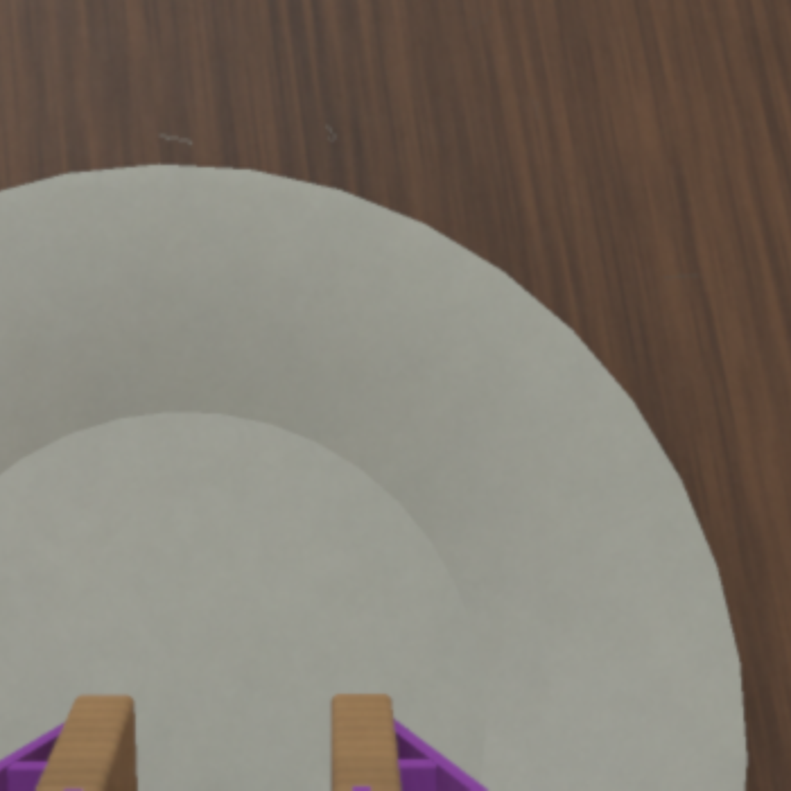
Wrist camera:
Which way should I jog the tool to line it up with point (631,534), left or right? right
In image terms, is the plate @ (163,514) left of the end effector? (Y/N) Y
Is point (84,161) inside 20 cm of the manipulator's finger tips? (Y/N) Y
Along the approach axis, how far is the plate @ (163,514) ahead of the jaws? 5 cm
